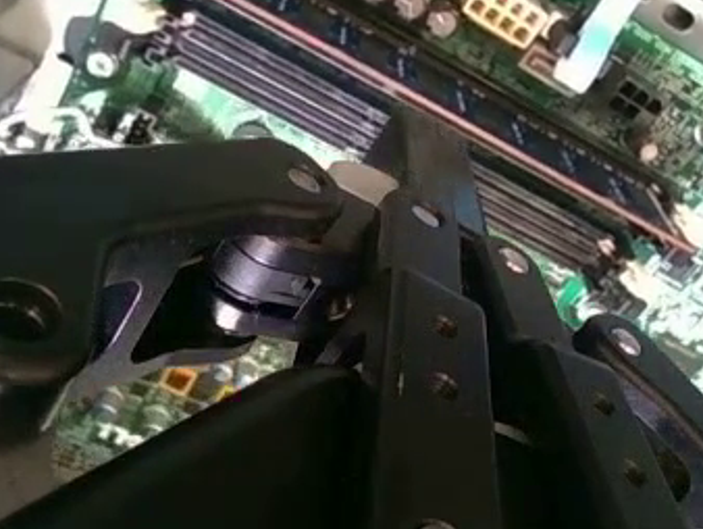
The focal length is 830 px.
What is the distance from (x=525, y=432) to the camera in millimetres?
93

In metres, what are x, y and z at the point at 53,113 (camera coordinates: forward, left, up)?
(0.213, 0.077, 0.039)

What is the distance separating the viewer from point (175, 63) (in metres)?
0.20

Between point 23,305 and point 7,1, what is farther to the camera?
point 7,1

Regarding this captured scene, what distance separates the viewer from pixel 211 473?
0.07 meters

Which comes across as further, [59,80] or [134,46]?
[59,80]

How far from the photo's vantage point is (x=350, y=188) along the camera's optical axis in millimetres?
127

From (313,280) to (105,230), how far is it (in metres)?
0.03

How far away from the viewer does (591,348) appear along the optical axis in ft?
0.38

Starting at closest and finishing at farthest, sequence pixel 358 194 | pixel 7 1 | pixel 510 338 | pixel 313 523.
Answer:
pixel 313 523 < pixel 510 338 < pixel 358 194 < pixel 7 1

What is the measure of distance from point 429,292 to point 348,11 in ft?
0.36

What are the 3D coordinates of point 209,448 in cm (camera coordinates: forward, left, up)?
(7.4, 1.2, -1.6)

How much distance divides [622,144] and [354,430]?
0.16 m

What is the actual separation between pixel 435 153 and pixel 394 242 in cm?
4.3

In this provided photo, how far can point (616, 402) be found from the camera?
0.09 meters

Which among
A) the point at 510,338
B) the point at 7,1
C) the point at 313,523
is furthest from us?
the point at 7,1

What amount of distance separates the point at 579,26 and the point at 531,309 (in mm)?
100

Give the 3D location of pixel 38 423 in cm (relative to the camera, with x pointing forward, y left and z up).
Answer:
(7.2, 2.6, -1.3)

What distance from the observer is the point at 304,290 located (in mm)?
111

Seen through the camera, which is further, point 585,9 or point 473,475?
point 585,9

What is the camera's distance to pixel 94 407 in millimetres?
276

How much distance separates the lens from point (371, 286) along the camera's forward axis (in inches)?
3.97

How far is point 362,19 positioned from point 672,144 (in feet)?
0.30
